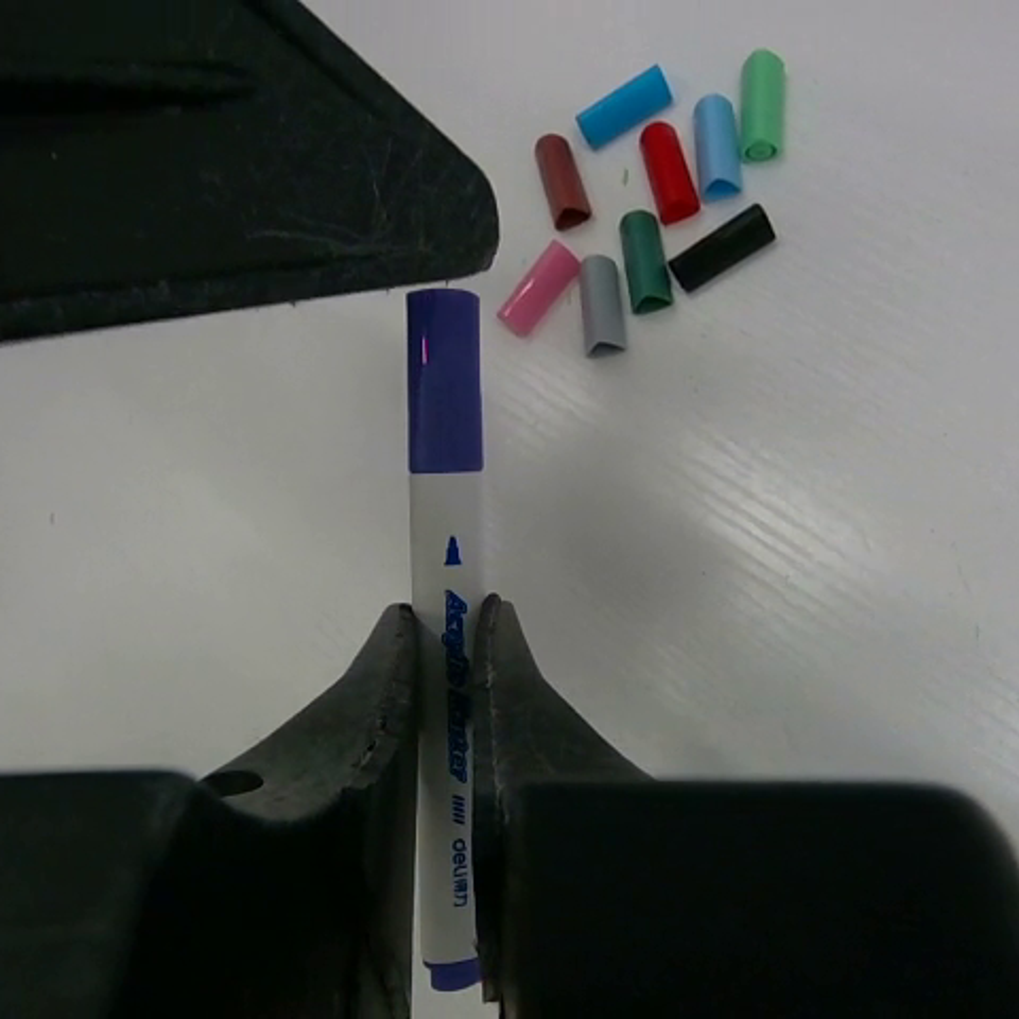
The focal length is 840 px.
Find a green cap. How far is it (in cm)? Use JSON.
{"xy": [765, 73], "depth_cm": 24.8}
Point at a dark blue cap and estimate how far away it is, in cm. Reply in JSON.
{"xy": [444, 317], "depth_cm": 13.6}
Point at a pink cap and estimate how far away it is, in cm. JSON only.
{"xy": [553, 270], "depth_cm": 26.7}
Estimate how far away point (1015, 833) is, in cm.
19.7
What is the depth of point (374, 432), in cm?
29.0
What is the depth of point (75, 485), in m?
0.344
